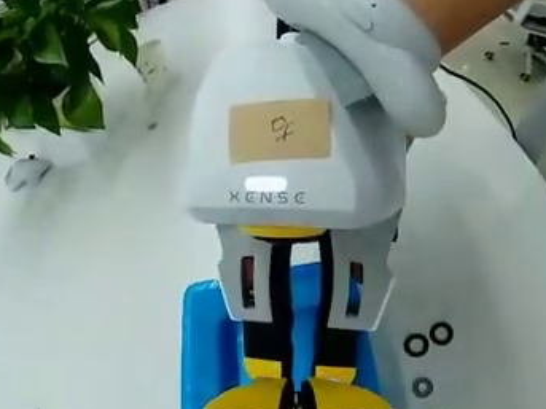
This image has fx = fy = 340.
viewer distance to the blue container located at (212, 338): 243 mm
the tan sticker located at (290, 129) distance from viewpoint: 79 mm
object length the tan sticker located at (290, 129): 25 mm
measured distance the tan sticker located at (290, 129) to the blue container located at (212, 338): 206 mm
